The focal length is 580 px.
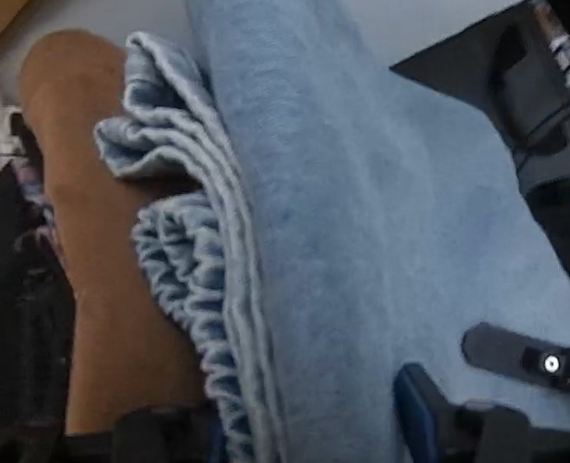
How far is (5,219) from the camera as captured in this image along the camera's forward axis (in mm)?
225

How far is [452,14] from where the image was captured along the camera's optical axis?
12.71 inches

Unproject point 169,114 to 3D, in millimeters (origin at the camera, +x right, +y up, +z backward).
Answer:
(-30, 30, -145)

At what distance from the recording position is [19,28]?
0.267m

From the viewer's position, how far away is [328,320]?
0.405ft

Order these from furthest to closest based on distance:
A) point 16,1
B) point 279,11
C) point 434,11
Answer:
point 434,11 → point 16,1 → point 279,11

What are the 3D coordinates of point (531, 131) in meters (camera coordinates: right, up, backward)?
(0.288, 0.119, -0.623)

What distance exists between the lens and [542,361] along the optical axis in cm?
22.4

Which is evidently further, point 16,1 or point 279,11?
point 16,1

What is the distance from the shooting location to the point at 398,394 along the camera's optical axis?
0.413ft

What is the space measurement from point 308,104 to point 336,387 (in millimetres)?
69

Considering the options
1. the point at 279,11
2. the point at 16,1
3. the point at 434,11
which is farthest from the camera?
the point at 434,11

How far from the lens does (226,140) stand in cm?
14.1

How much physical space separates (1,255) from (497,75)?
1.772ft

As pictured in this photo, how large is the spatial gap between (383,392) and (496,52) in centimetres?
54.8

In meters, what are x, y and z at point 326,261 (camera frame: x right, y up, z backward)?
(0.009, -0.007, -0.127)

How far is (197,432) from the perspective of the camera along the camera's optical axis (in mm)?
103

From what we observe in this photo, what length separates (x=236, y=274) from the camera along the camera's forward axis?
0.131 meters

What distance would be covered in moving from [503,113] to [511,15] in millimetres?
112

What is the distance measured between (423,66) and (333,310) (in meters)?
0.510

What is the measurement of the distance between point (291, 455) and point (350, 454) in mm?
13
